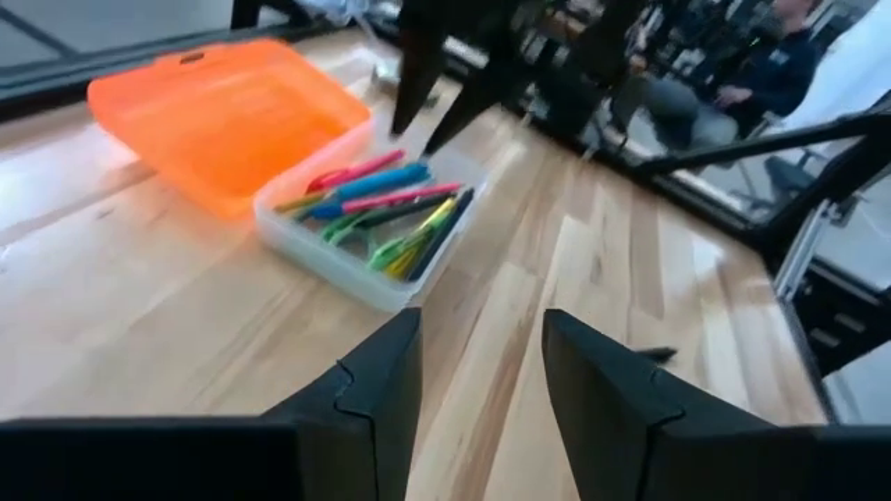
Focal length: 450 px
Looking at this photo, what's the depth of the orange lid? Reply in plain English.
Seen from the camera, the orange lid lies at a depth of 39.6cm.
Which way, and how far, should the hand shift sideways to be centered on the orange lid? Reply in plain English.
The arm's lateral step to align the jaws with the orange lid is 20.9cm left.
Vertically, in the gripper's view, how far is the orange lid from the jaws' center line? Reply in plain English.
The tool-frame vertical offset from the gripper line to the orange lid comes out to 3.9cm up.
